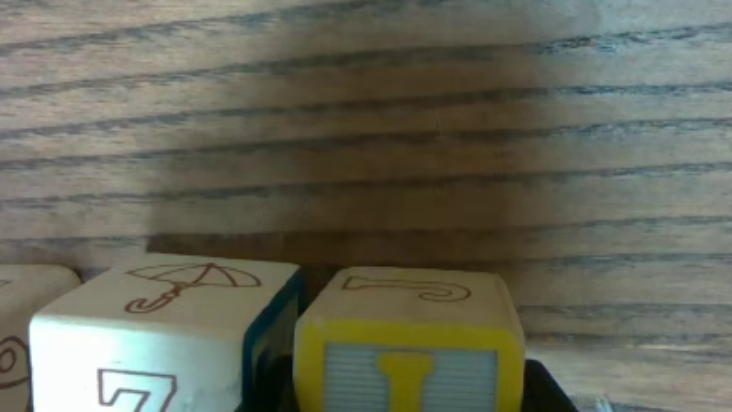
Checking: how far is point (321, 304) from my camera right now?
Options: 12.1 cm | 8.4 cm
8.4 cm
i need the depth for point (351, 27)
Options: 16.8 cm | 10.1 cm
10.1 cm
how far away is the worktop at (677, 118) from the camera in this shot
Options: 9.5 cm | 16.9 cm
9.5 cm
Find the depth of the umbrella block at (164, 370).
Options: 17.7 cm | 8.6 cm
8.6 cm
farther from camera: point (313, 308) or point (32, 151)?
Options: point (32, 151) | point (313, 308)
point (32, 151)
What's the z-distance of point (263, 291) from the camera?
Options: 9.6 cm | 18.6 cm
9.6 cm
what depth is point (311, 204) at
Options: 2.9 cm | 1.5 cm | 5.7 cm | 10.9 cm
10.9 cm
